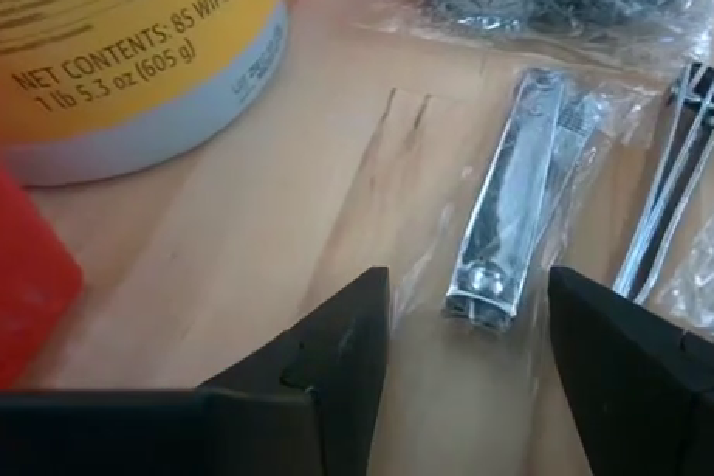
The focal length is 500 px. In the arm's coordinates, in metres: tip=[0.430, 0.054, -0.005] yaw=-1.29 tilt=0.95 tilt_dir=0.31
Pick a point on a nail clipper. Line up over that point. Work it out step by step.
Nail clipper: pixel (504, 213)
Going straight down, the gripper lands at: (477, 289)
Error right in the image ≈ 0.007 m
Error up in the image ≈ 0.020 m
Image right, in the arm's axes = (cos(yaw), sin(yaw)) = (cos(-1.29), sin(-1.29)) = (0.277, -0.961)
Image up, in the arm's axes = (-sin(yaw), cos(yaw)) = (0.961, 0.277)
Move = error right × image right + error up × image up = 0.007 × (0.277, -0.961) + 0.020 × (0.961, 0.277) = (0.021, -0.001) m
Target = tip + move = (0.430, 0.054) + (0.021, -0.001) = (0.451, 0.053) m
Distance to move = √(0.021² + (-0.001)²) = 0.021 m
Lined up to begin with (within 0.02 m)? 0.021 ≥ 0.02, so no
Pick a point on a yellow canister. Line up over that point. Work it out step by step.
Yellow canister: pixel (102, 25)
Going straight down, the gripper lands at: (477, 289)
Error right in the image ≈ -0.078 m
Error up in the image ≈ 0.043 m
Image right, in the arm's axes = (cos(yaw), sin(yaw)) = (cos(-1.29), sin(-1.29)) = (0.277, -0.961)
Image up, in the arm's axes = (-sin(yaw), cos(yaw)) = (0.961, 0.277)
Move = error right × image right + error up × image up = -0.078 × (0.277, -0.961) + 0.043 × (0.961, 0.277) = (0.020, 0.087) m
Target = tip + move = (0.430, 0.054) + (0.020, 0.087) = (0.450, 0.141) m
Distance to move = √(0.020² + 0.087²) = 0.089 m
Lined up to begin with (within 0.02 m)? 0.089 ≥ 0.02, so no
